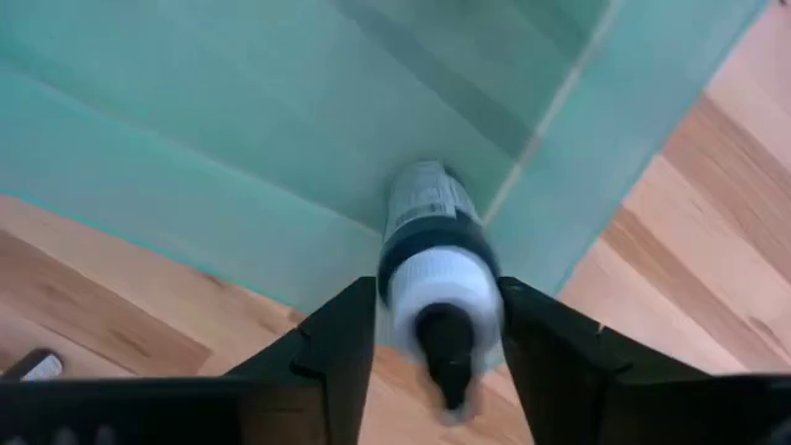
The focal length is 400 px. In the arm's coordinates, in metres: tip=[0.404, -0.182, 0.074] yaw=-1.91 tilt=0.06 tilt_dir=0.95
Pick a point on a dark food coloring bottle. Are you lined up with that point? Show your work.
Dark food coloring bottle: pixel (440, 278)
Spot straight below the gripper: (437, 291)
Offset right in the image ~ -0.001 m
Offset up in the image ~ 0.015 m
Image right, in the arm's axes = (cos(yaw), sin(yaw)) = (cos(-1.91), sin(-1.91)) = (-0.333, -0.943)
Image up, in the arm's axes = (-sin(yaw), cos(yaw)) = (0.943, -0.333)
Move = offset right * image right + offset up * image up = -0.001 * (-0.333, -0.943) + 0.015 * (0.943, -0.333) = (0.014, -0.004) m
Goal = tip + move = (0.404, -0.182) + (0.014, -0.004) = (0.418, -0.186) m
Distance to move = sqrt(0.014**2 + (-0.004)**2) = 0.015 m
Lined up (within 0.02 m)? 0.015 < 0.02, so yes
